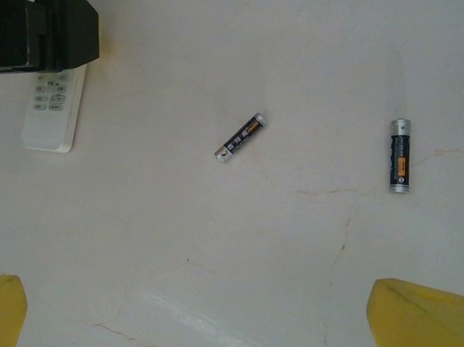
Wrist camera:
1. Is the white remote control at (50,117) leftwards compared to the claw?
Yes.
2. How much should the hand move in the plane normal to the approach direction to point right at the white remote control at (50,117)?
13.3 centimetres to the left / 2.7 centimetres down.
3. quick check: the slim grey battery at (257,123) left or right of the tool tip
Right.
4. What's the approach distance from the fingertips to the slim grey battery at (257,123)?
About 15.6 centimetres.
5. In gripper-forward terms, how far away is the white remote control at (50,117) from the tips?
About 23.5 centimetres.
